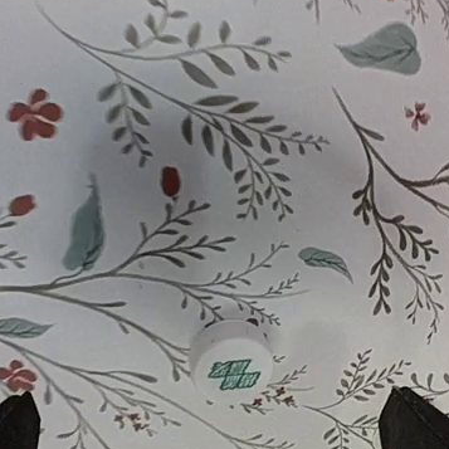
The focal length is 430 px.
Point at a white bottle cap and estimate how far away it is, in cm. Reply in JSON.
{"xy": [230, 354], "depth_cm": 13.7}
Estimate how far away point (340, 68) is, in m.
0.14
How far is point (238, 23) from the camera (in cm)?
13.0
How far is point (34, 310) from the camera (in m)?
0.14
